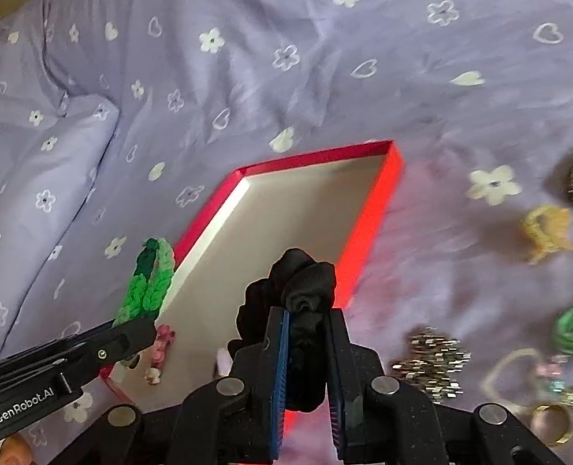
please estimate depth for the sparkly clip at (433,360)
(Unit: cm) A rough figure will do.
18
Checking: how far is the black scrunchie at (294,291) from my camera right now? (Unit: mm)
124
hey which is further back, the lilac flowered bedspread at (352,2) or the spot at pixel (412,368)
lilac flowered bedspread at (352,2)
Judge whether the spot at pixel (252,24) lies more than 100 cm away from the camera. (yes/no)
No.
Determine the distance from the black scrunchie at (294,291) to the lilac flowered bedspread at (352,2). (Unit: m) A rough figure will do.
0.47
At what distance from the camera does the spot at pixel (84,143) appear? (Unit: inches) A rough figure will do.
26
